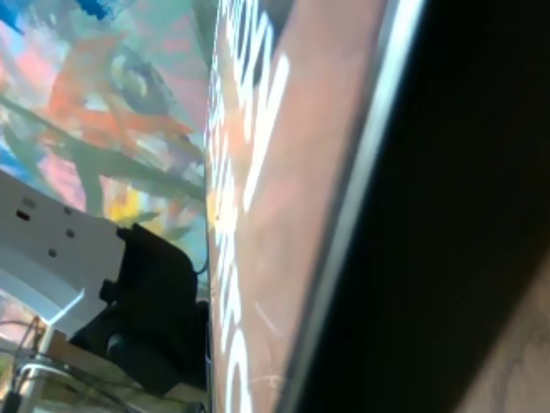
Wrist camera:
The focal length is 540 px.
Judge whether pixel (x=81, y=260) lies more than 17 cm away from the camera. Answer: yes
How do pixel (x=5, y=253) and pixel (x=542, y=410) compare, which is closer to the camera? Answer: pixel (x=542, y=410)
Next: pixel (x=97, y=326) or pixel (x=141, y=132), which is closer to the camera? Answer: pixel (x=97, y=326)
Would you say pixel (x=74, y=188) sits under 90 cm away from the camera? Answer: no
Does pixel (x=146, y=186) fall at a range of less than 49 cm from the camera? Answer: no
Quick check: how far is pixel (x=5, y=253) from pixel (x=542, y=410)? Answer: 28.4 cm
